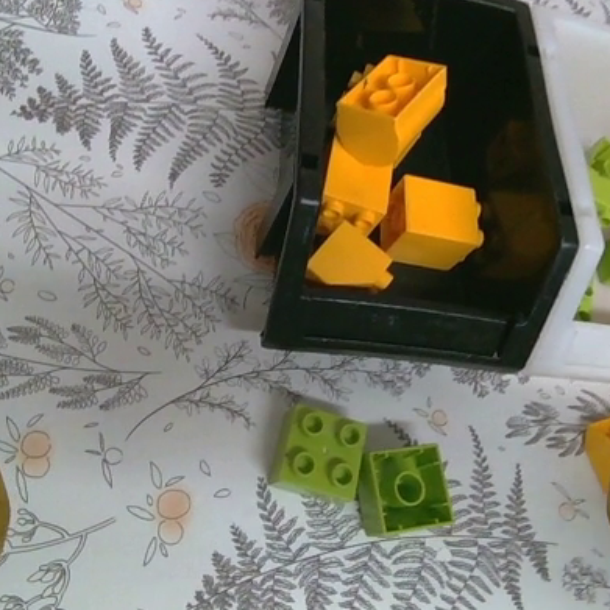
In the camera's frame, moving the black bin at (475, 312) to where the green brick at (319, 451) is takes 68 millimetres to the left, 53 millimetres down and 19 millimetres back.
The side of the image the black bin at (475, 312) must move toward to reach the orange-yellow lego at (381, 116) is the left.
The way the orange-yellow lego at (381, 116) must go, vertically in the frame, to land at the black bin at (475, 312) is down.
